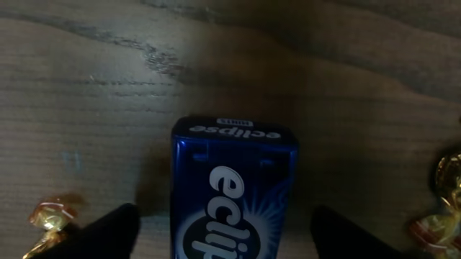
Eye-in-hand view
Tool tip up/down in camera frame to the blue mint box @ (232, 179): Up.
